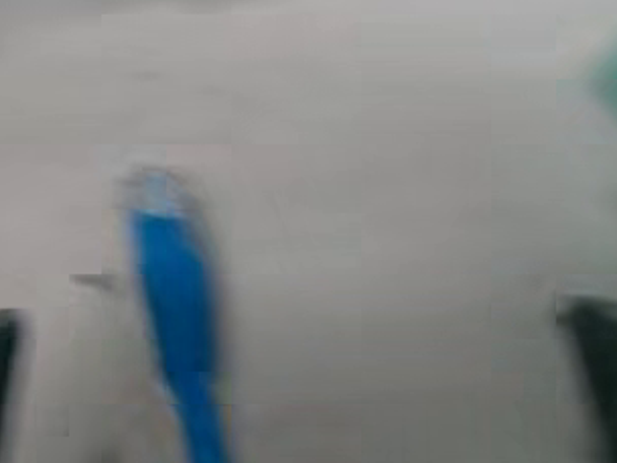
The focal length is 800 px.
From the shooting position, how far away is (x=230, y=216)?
13.4 cm

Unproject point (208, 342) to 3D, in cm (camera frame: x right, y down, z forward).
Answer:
(-1.5, 1.7, 11.9)

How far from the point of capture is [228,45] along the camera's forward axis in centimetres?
15.9

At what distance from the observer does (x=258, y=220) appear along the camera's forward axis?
0.134 meters

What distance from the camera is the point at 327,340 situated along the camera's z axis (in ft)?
0.395

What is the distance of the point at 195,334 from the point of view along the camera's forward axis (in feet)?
0.388

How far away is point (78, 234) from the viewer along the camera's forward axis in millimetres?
130

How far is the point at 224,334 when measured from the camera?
121 millimetres

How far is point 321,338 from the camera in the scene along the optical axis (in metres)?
0.121

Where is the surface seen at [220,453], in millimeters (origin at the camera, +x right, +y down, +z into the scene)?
(-12, 31, 109)

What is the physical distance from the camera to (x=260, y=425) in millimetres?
113
